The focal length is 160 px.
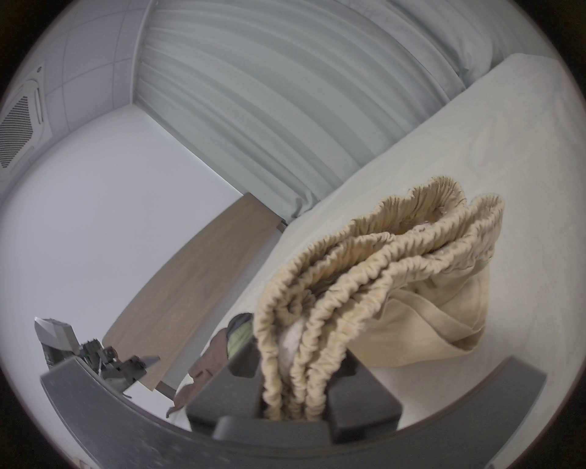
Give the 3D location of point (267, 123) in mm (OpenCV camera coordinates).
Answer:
(-161, -716, 886)

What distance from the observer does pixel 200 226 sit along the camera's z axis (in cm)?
105.2

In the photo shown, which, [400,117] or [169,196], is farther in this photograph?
[169,196]

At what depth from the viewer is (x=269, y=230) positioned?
1261mm

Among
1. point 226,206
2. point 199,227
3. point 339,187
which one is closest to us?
point 339,187

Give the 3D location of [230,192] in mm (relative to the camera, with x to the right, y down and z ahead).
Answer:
(-539, -371, 1302)

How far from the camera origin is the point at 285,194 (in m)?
1.18

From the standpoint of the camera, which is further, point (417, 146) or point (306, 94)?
point (306, 94)

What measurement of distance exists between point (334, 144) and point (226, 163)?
85.0cm

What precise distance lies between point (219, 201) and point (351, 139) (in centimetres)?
106.0

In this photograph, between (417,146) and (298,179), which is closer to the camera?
(417,146)

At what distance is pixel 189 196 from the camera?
1094mm

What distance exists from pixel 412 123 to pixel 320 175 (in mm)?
624

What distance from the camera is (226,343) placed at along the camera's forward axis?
40.1 centimetres

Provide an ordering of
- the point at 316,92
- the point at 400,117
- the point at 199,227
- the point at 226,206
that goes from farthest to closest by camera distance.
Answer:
the point at 226,206 → the point at 199,227 → the point at 316,92 → the point at 400,117

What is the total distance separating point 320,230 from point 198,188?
1.09 metres

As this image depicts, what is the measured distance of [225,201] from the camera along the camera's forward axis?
1247 millimetres

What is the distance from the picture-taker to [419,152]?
0.37 m

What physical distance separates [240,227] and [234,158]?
1.788ft

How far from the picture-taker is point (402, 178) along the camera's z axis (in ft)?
1.23

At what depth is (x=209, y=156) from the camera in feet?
3.82

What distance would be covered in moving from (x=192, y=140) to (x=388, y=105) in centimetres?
147.4

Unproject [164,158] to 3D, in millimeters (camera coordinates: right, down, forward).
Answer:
(-1132, -677, 1078)
